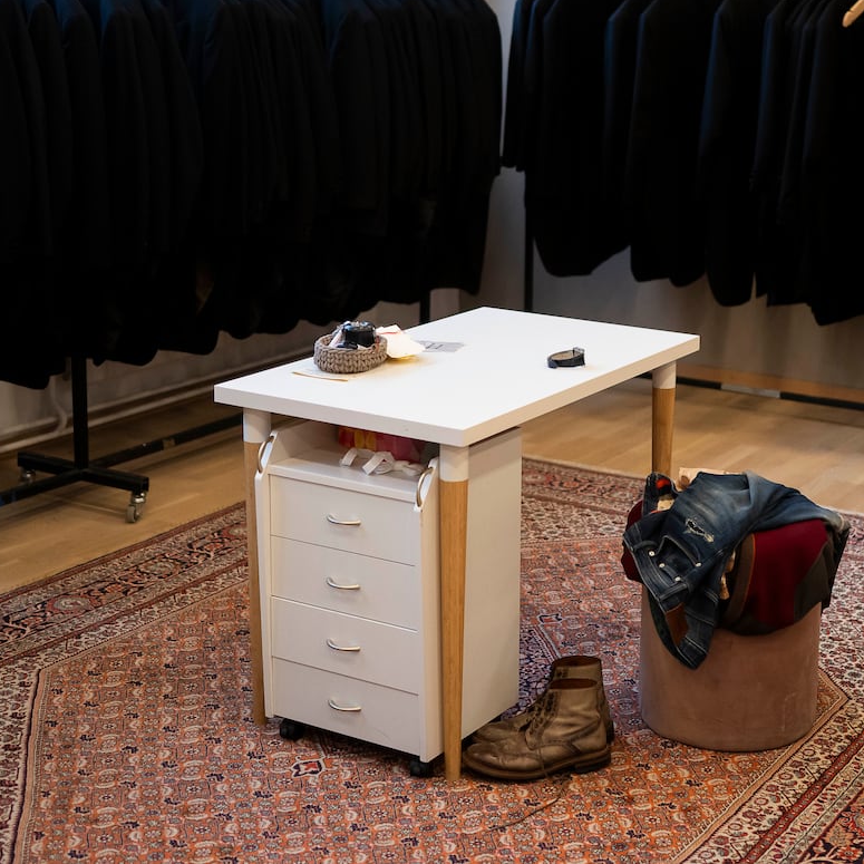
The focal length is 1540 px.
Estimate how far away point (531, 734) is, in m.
2.852
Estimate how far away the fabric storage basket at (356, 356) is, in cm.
299.0
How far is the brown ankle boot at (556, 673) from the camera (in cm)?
296.7
